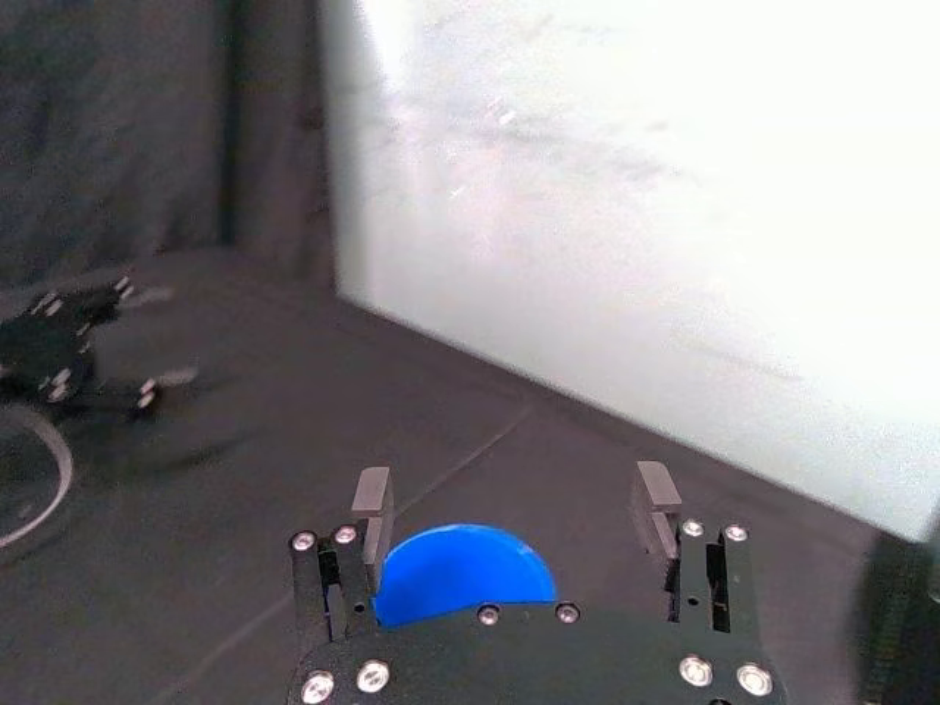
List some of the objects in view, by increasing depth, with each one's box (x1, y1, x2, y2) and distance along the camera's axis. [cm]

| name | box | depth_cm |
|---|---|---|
| blue round object | [375, 524, 555, 627] | 23.4 |
| whiteboard | [323, 0, 940, 538] | 63.4 |

